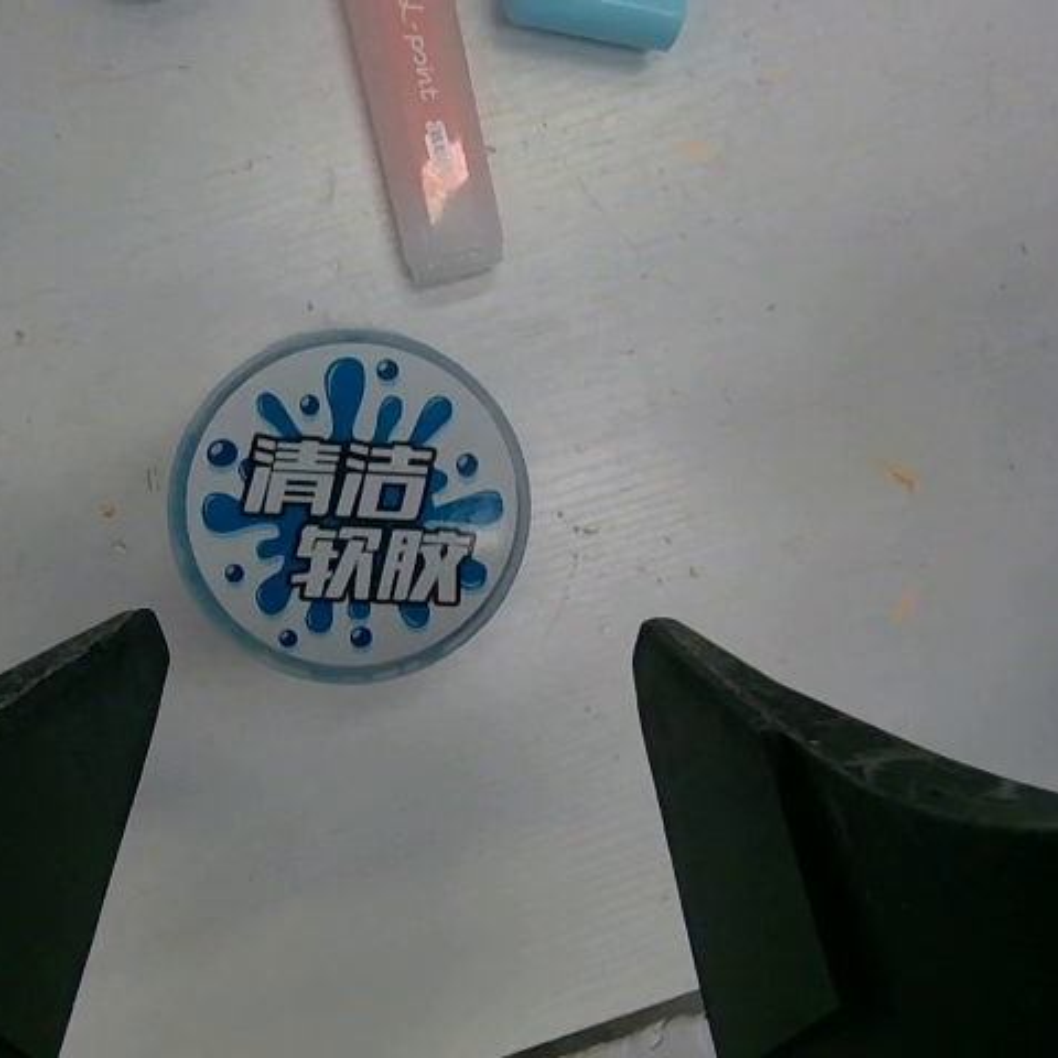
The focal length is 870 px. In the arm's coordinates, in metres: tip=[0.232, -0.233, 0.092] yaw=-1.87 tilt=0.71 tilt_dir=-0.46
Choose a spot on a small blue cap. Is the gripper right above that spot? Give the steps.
Small blue cap: pixel (642, 34)
Going straight down, the gripper lands at: (391, 620)
Gap right in the picture ≈ 0.062 m
Gap up in the picture ≈ 0.119 m
Picture right, in the arm's axes = (cos(yaw), sin(yaw)) = (cos(-1.87), sin(-1.87)) = (-0.295, -0.956)
Picture up, in the arm's axes = (-sin(yaw), cos(yaw)) = (0.956, -0.295)
Move = gap right × picture right + gap up × picture up = 0.062 × (-0.295, -0.956) + 0.119 × (0.956, -0.295) = (0.095, -0.094) m
New position = tip + move = (0.232, -0.233) + (0.095, -0.094) = (0.327, -0.327) m
Length of the move = √(0.095² + (-0.094)²) = 0.134 m
Lined up (within 0.02 m)? 0.134 ≥ 0.02, so no
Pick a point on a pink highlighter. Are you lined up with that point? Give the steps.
Pink highlighter: pixel (411, 56)
Going straight down, the gripper lands at: (391, 620)
Gap right in the picture ≈ 0.009 m
Gap up in the picture ≈ 0.113 m
Picture right, in the arm's axes = (cos(yaw), sin(yaw)) = (cos(-1.87), sin(-1.87)) = (-0.295, -0.956)
Picture up, in the arm's axes = (-sin(yaw), cos(yaw)) = (0.956, -0.295)
Move = gap right × picture right + gap up × picture up = 0.009 × (-0.295, -0.956) + 0.113 × (0.956, -0.295) = (0.105, -0.042) m
New position = tip + move = (0.232, -0.233) + (0.105, -0.042) = (0.337, -0.275) m
Length of the move = √(0.105² + (-0.042)²) = 0.113 m
Lined up (within 0.02 m)? 0.113 ≥ 0.02, so no
